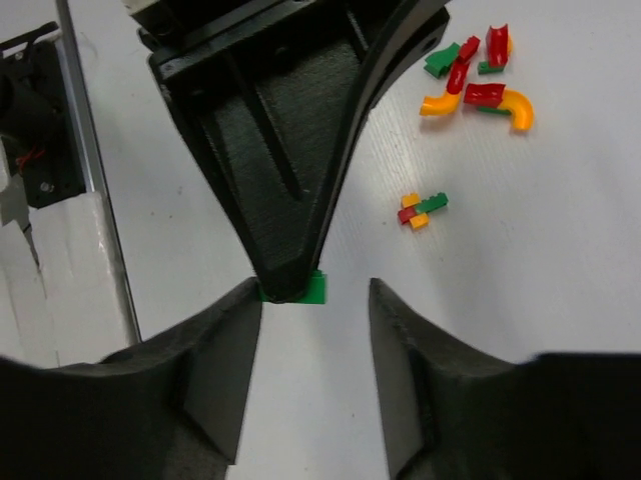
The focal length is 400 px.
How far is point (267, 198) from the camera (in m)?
0.132
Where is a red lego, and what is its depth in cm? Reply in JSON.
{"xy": [482, 95], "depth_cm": 36.1}
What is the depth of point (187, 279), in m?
0.413
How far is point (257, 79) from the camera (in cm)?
12.9
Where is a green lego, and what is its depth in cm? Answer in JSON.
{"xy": [439, 62], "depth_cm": 37.9}
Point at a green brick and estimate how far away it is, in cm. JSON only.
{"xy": [439, 200], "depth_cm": 36.3}
